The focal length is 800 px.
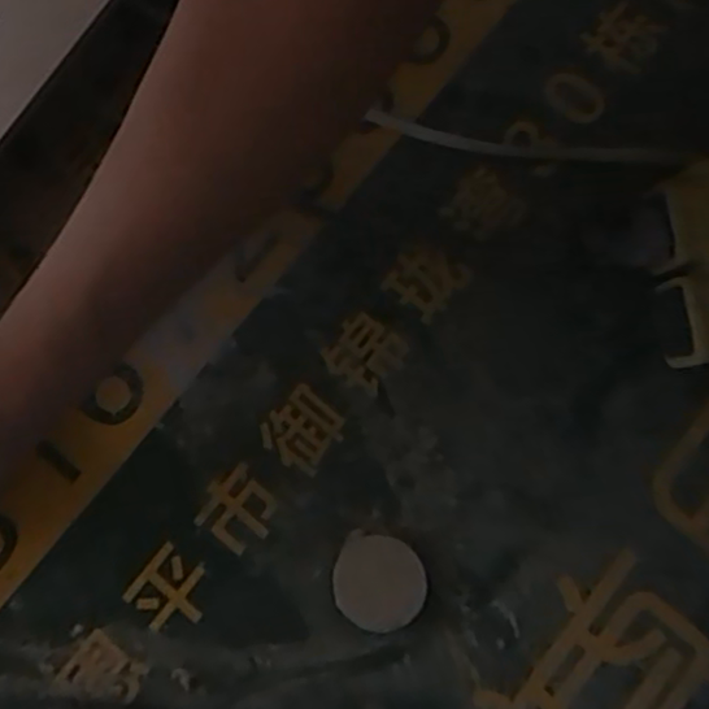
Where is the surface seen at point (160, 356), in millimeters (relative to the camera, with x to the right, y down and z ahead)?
(-94, 0, 387)

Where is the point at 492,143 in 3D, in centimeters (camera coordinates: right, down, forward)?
(7.1, -10.9, 40.7)

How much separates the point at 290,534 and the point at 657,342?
193 millimetres

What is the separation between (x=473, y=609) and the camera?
15.19 inches

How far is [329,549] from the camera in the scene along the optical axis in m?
0.385

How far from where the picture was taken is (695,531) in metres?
0.395

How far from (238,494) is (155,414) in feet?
0.178

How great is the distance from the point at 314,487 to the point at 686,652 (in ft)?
0.584

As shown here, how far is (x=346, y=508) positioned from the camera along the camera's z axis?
38.7 cm

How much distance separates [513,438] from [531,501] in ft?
0.096

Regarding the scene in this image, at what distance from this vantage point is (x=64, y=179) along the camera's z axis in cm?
39.3

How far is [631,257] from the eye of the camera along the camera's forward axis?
1.262ft

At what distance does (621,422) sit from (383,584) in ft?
0.439

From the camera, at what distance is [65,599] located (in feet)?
1.239

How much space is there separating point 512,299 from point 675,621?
158mm

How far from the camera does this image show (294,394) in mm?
391

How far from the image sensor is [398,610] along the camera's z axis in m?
0.376

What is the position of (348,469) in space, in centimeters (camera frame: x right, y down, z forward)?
(-0.4, 5.3, 39.0)
